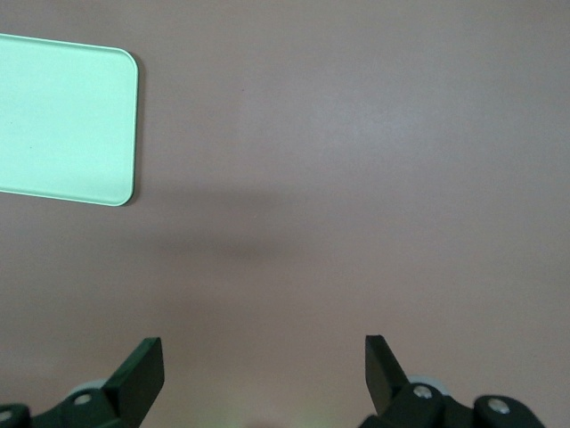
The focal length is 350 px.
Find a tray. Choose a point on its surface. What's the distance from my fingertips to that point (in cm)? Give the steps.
Where the fingertips would meet: at (264, 341), depth ≈ 16.4 cm
Tray: at (68, 94), depth ≈ 58.6 cm
Ahead = object depth - fingertip depth = 58.6 - 16.4 = 42.2 cm
Right of the fingertips ≈ -36.5 cm
Down from the fingertips ≈ -26.8 cm
Straight-line distance = sqrt(ahead^2 + right^2 + down^2) = sqrt(42.2^2 + (-36.5)^2 + (-26.8)^2) = 61.9 cm
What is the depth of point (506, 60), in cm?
54.4
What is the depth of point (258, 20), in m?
0.553
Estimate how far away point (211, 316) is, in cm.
64.7
